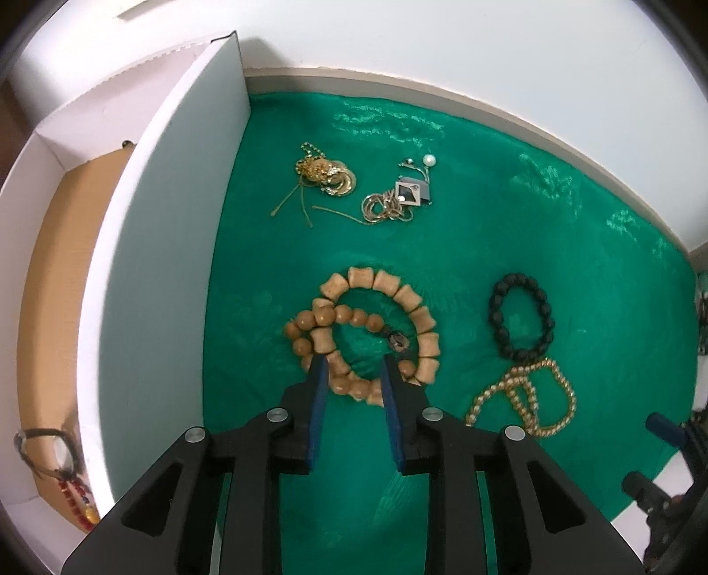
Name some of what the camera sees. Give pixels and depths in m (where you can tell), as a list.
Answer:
- looped gold bead strand (527, 398)
- black bead bracelet (522, 316)
- wooden bracelets (376, 319)
- white box (168, 230): 0.115 m

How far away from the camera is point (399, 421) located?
7.9cm

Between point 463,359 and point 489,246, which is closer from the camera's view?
point 463,359

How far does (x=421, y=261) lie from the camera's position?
0.193m

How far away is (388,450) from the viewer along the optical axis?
15.5 centimetres

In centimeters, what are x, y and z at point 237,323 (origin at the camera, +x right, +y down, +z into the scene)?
(-7.5, 2.0, 16.8)

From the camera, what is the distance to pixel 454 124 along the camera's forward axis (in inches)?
8.39

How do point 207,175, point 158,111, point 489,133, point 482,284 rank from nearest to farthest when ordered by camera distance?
point 158,111
point 207,175
point 482,284
point 489,133

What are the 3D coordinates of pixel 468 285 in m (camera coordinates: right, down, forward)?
(0.088, -0.006, 0.193)

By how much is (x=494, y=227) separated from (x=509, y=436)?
0.635 feet

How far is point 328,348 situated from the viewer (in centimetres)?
16.3

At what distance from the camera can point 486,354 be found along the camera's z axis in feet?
0.589

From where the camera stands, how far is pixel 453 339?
0.180 m

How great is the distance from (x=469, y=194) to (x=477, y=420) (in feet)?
0.612

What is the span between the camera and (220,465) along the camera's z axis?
0.064 metres

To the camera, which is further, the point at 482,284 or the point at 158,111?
the point at 482,284

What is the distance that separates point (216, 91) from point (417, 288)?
204mm

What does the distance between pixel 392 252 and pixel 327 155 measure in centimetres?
10.3
